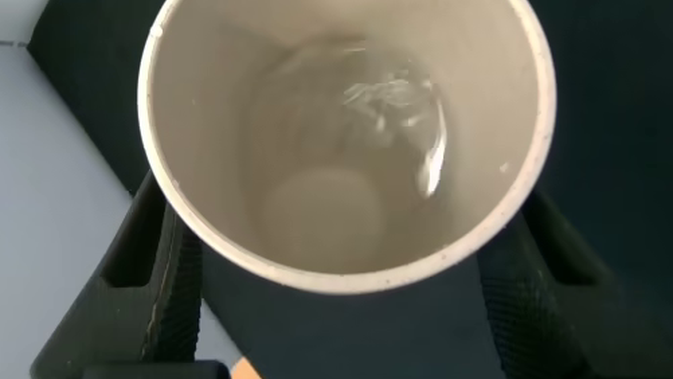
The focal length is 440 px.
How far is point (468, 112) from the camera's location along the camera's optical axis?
0.356 ft

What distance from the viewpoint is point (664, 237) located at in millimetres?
257

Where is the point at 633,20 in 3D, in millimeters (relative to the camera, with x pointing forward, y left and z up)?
(241, -156, 90)

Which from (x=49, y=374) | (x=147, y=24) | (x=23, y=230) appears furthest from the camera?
(x=147, y=24)

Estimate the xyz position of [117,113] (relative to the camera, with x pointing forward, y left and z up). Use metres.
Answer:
(0.385, 0.205, 0.071)

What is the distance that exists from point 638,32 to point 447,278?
0.178 metres

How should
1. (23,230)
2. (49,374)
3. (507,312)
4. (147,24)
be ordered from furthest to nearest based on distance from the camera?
(147,24), (23,230), (507,312), (49,374)

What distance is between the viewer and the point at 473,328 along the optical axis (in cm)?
30.6

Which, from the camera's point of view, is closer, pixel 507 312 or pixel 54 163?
pixel 507 312

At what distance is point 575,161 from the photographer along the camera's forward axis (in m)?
0.265

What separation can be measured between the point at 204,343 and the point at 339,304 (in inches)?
5.09

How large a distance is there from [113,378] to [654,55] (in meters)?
0.286

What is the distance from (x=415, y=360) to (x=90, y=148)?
0.349 m

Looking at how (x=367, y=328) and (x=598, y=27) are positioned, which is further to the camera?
(x=367, y=328)

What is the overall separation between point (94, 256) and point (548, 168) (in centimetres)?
34.3

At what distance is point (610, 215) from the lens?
26.4cm

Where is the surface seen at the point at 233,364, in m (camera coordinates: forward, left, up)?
(0.382, 0.092, -0.155)

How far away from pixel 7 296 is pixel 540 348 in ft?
1.111

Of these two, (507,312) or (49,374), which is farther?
(507,312)

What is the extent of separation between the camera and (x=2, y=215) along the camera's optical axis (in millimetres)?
311

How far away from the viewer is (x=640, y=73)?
0.806 ft

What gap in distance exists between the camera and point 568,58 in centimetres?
25.5

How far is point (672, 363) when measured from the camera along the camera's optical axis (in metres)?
0.071
